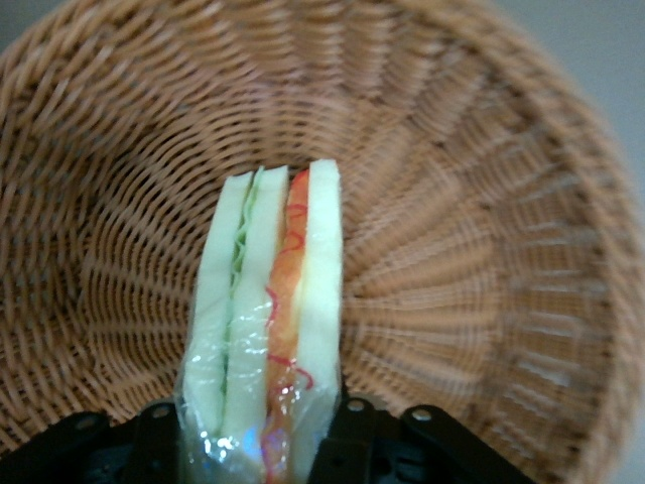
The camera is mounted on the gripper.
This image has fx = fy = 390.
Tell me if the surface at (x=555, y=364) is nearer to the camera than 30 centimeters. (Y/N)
Y

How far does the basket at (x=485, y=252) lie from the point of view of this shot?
Roughly 18.3 centimeters.

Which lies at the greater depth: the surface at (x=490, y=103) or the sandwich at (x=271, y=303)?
Farther: the surface at (x=490, y=103)

